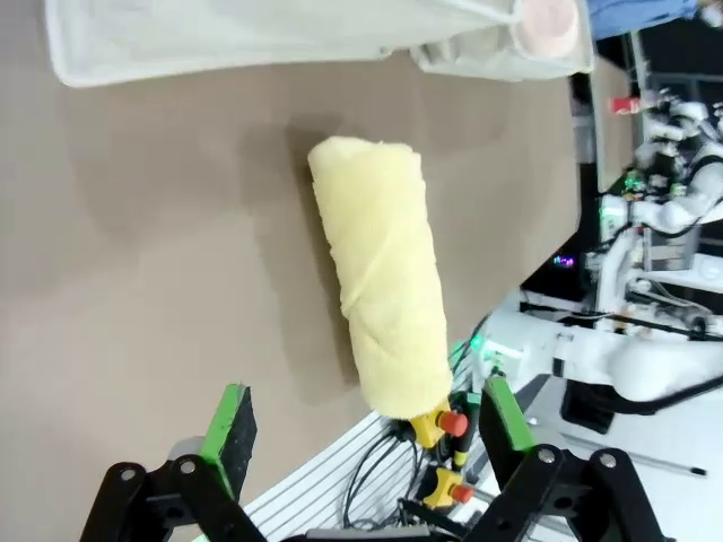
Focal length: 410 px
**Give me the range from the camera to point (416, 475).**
about 29.0 inches

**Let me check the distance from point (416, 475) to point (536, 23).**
about 30.0 inches

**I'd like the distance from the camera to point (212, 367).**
about 10.1 inches

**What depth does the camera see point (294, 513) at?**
about 20.2 inches

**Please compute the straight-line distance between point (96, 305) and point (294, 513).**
about 17.8 inches

